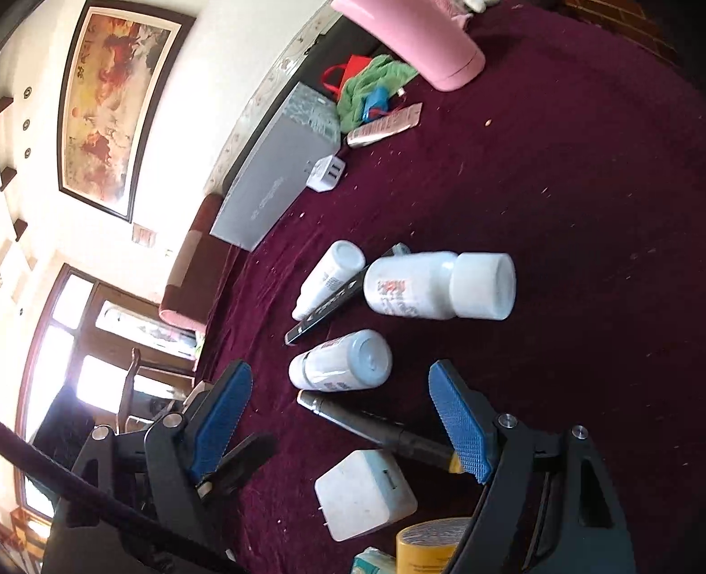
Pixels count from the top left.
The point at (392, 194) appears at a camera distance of 22.8 cm.
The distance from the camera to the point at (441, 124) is 20.5 cm.
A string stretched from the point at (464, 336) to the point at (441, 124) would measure 18.3 cm.
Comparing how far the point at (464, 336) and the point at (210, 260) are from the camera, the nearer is the point at (464, 336).
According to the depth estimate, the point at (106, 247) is 205.6 cm from the camera.
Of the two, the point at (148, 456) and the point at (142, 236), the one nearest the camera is the point at (148, 456).
